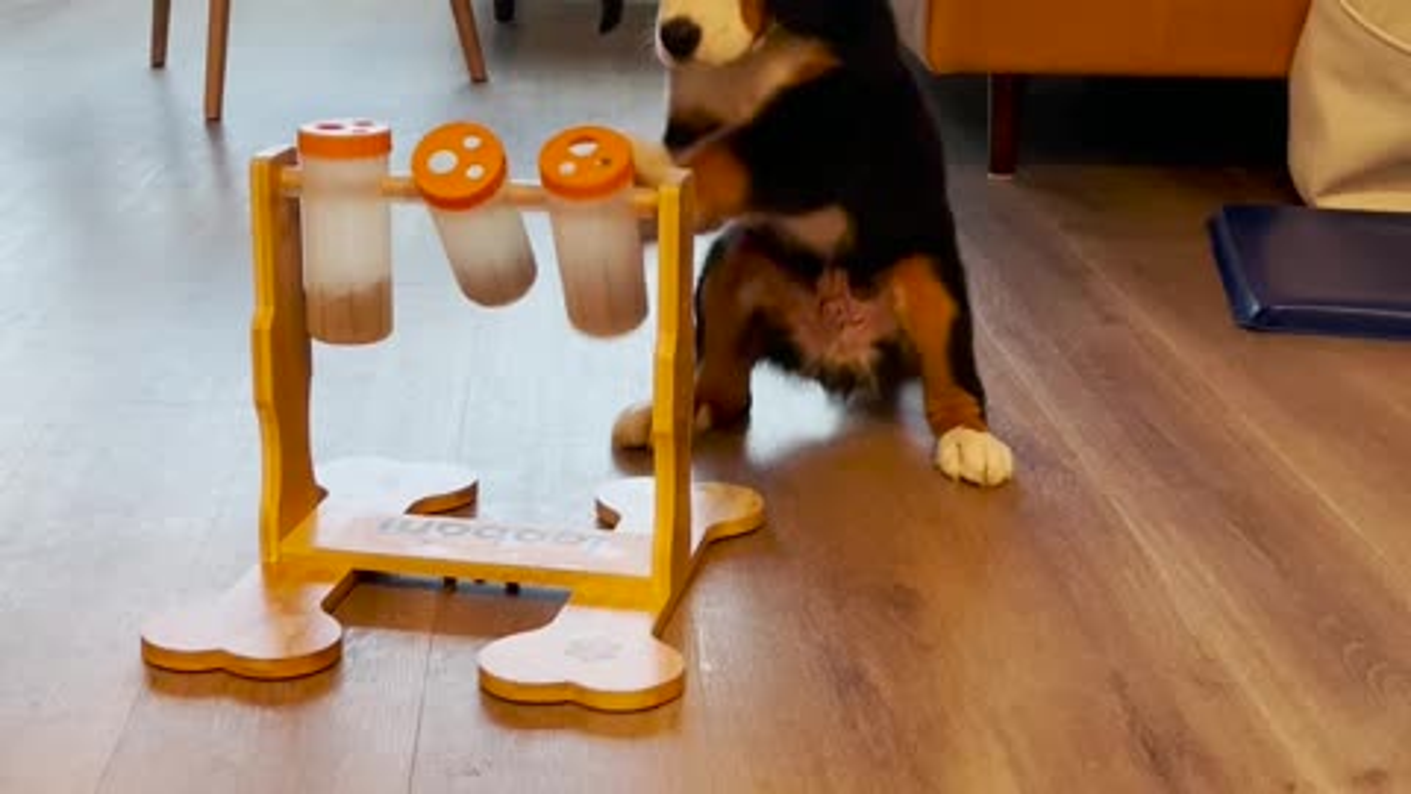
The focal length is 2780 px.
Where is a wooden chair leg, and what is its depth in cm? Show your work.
Position in the image: (1006, 122)
Edge pixels: (1003, 174), (1006, 74)
Size in pixels = sqrt((1006 - 1003)^2 + (174 - 74)^2) = 100 px
Actual size ≈ 11.4 cm
Distance = focal length * actual size / size in pixels = 2780 * 11.4 / 100 = 316.9 cm
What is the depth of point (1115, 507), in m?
2.05
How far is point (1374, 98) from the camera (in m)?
2.84
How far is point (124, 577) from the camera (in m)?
1.89
